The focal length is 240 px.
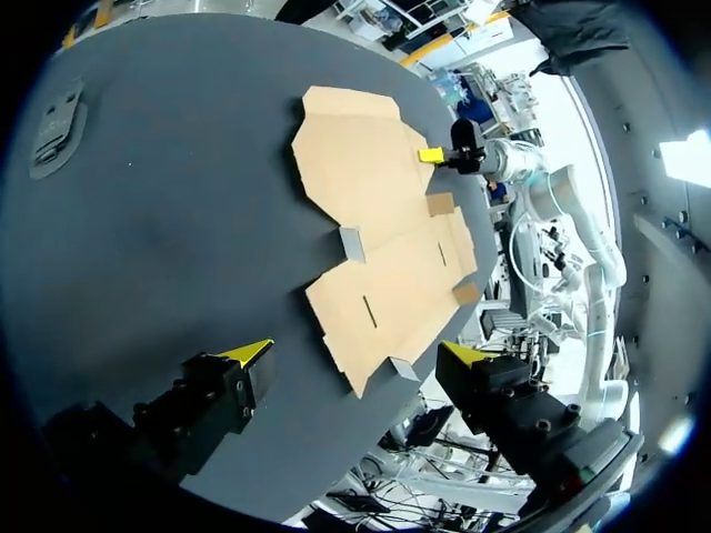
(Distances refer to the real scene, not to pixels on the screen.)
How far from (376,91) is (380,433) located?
57.6cm

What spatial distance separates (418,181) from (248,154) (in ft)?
0.945

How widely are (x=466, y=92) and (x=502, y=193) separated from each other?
1.957 metres

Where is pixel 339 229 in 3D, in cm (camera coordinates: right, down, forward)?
(-2.0, -3.5, 26.2)

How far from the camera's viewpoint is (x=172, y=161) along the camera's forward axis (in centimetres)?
14.5

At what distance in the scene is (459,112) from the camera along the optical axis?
3.401 meters

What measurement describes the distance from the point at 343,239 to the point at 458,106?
459.8 centimetres

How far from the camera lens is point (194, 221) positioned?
0.159m

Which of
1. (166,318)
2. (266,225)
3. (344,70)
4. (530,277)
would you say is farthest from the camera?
(530,277)

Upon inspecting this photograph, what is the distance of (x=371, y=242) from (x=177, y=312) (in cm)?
22.9

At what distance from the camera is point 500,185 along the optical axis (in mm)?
3637

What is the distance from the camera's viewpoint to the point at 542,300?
1.607m

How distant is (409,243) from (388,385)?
20.8 cm

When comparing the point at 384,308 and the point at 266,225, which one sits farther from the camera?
the point at 384,308

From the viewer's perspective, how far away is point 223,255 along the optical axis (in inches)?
6.87

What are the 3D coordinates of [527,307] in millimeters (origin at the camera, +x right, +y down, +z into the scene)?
(1118, 306, 1232)

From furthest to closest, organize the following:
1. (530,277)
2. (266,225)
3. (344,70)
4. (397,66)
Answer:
(530,277) → (397,66) → (344,70) → (266,225)

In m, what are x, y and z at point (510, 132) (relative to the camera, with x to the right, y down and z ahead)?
(2.741, -2.295, 3.081)

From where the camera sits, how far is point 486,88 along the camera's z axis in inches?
114.11

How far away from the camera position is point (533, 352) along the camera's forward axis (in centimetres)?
156.5

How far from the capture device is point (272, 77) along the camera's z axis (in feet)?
0.721

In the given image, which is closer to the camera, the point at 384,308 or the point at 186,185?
the point at 186,185

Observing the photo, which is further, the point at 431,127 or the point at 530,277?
the point at 530,277
